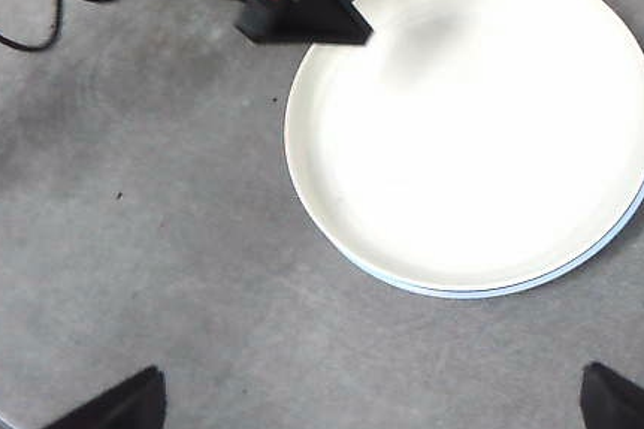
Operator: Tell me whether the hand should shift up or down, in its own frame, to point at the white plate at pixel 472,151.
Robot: Down.
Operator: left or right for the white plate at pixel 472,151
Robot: Right.
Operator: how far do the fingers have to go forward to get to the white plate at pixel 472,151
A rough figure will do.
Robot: About 28 cm.
